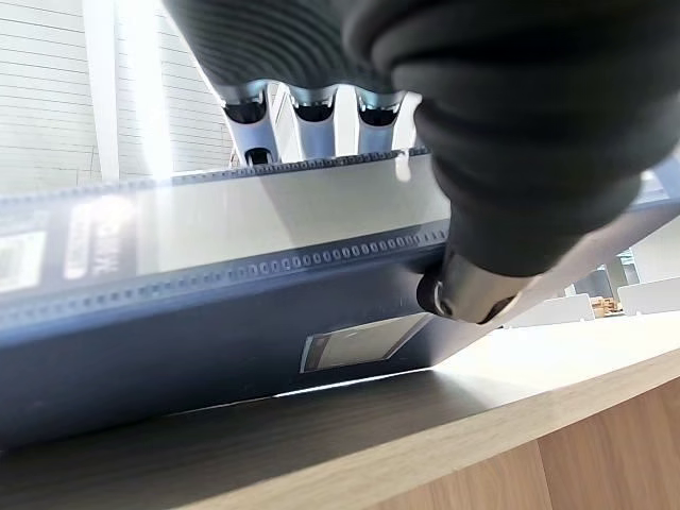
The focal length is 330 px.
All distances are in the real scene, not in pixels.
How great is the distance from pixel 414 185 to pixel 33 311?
98mm

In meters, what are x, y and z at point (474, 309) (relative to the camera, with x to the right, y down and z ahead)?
(0.033, 0.009, 0.086)

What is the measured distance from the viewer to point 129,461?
0.396ft

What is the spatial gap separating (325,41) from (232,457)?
0.422 ft

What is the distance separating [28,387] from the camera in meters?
0.090

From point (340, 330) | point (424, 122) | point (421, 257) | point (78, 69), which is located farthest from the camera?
point (78, 69)

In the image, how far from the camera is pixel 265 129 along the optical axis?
13.6 centimetres

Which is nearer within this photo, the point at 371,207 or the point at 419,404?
the point at 371,207

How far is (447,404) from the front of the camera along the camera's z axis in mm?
155

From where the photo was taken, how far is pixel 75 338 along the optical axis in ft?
0.244

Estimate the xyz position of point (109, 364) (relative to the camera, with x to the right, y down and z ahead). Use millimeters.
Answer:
(-65, 25, 91)

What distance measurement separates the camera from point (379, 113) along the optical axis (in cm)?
12.7

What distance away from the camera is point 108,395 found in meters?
0.116

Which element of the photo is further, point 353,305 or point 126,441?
point 126,441

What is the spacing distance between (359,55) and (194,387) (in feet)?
0.423

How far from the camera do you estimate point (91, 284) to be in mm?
75

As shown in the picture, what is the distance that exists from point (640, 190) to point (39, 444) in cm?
22.2

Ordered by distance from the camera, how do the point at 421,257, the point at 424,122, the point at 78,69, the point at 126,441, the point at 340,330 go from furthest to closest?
the point at 78,69, the point at 126,441, the point at 340,330, the point at 421,257, the point at 424,122

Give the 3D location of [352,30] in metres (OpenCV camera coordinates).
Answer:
(0.001, -0.044, 0.060)

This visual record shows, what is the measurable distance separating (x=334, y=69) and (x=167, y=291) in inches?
2.56

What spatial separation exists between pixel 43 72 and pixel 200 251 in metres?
2.738

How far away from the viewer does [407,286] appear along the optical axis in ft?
0.330

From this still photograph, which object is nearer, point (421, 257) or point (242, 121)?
point (421, 257)
